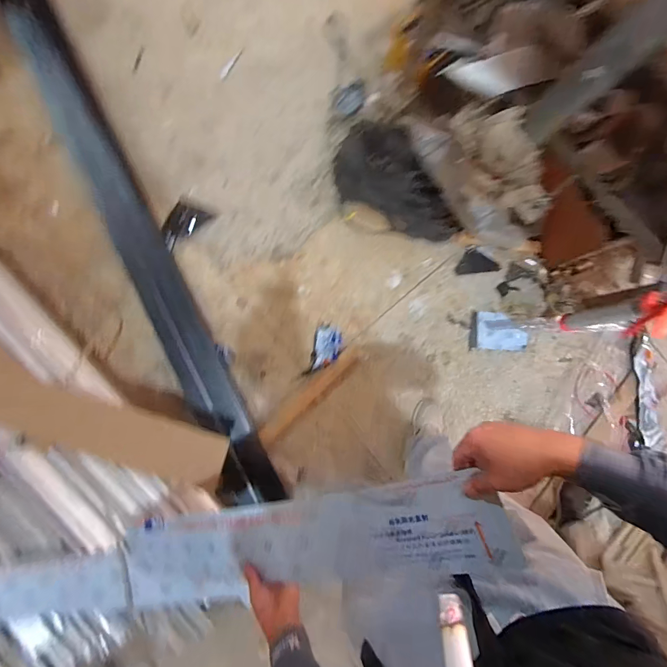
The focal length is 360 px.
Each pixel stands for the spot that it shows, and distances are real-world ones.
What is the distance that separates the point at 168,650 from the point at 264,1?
2432mm

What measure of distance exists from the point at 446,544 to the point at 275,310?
103.3 centimetres

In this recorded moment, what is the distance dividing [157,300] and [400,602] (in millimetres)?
1126

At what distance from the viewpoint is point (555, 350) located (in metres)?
1.533

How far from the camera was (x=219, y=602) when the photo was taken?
1136 mm

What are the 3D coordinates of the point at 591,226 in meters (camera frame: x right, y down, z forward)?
(0.982, -0.406, 1.362)

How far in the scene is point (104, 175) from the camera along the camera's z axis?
1.288 meters

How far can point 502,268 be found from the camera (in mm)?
1508

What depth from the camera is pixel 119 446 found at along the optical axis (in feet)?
4.163

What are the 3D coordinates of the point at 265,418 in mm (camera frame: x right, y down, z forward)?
(-250, 315, 1325)

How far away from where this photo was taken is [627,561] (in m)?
1.461

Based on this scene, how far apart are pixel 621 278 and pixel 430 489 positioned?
1.639m

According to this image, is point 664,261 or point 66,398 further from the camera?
point 66,398

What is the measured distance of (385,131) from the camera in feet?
4.689

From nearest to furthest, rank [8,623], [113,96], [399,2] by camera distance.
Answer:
[8,623], [113,96], [399,2]

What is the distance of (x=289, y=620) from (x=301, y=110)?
1681 mm

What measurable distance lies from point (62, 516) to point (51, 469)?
0.146 m

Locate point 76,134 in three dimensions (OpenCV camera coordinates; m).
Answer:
(-0.921, -0.713, 1.282)

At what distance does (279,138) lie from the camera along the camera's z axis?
1.499 meters

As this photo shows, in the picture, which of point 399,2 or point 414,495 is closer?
point 414,495

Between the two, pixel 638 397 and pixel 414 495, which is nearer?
pixel 414 495

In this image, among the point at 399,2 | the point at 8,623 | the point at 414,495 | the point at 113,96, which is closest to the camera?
the point at 414,495

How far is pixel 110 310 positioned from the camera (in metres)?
1.298
